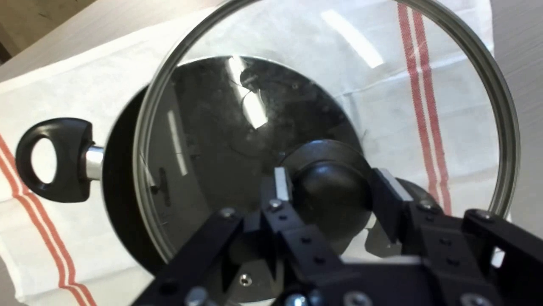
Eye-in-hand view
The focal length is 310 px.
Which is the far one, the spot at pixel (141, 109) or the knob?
The spot at pixel (141, 109).
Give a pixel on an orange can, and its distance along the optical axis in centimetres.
No orange can in view.
